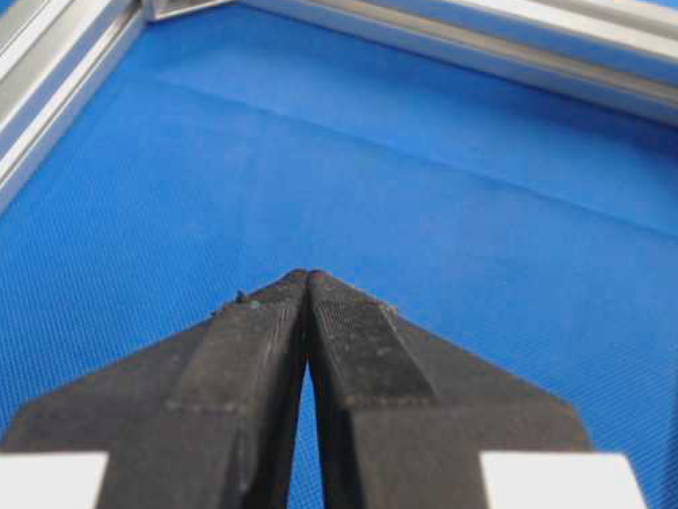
<question>How far does the spot at (334,267) lie from the point of view of this shot?
a. 59.3cm
b. 27.3cm</question>
<answer>b. 27.3cm</answer>
<question>Looking at this photo, what's the depth of the spot at (48,207)?
a. 13.9cm
b. 7.0cm
c. 55.0cm
d. 27.7cm</question>
<answer>d. 27.7cm</answer>
<question>Is the spot at (240,355) further back in the scene than the spot at (629,306)?
a. Yes
b. No</question>
<answer>b. No</answer>
<question>what is distance of the spot at (302,207) to the camera
a. 13.9cm
b. 28.7cm</question>
<answer>b. 28.7cm</answer>
<question>Need the farther of the spot at (228,358) and the spot at (14,34) from the camera.
a. the spot at (228,358)
b. the spot at (14,34)</question>
<answer>b. the spot at (14,34)</answer>
